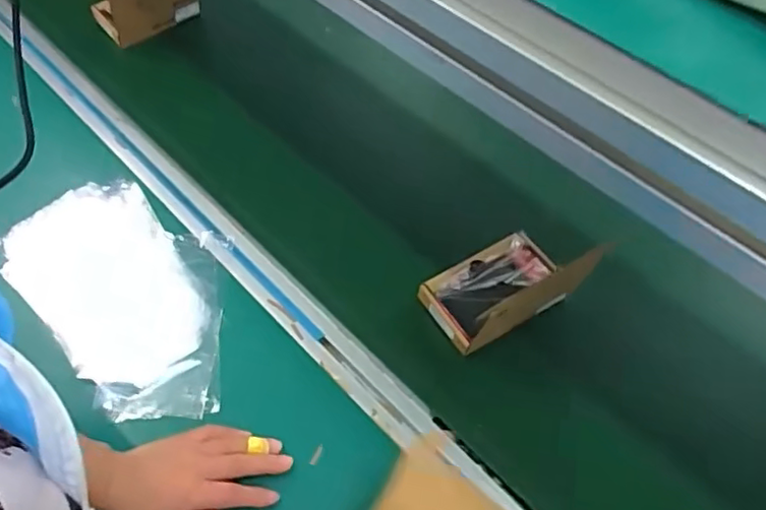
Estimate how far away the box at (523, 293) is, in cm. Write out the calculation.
Opposite edges: (446, 336), (610, 243)
Physical size ≈ 18.1 cm
Apparent size = √((610 - 446)² + (336 - 243)²) = 189 px
Focal length ≈ 630 px
Depth = focal length × physical size / apparent size = 630 × 18.1 / 189 = 60.3 cm
